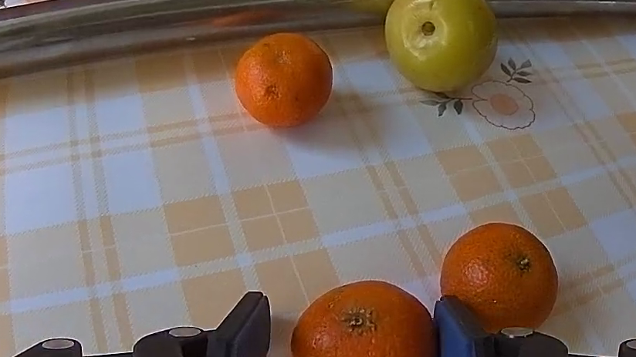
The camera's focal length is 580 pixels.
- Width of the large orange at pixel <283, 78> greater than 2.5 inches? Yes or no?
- No
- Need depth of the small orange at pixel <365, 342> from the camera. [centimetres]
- Depth: 14.1 centimetres.
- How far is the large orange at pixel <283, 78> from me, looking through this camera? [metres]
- Approximately 0.201 metres.
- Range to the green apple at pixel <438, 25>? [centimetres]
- Around 21.9 centimetres.
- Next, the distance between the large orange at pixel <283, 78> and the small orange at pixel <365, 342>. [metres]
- I get 0.100 metres.
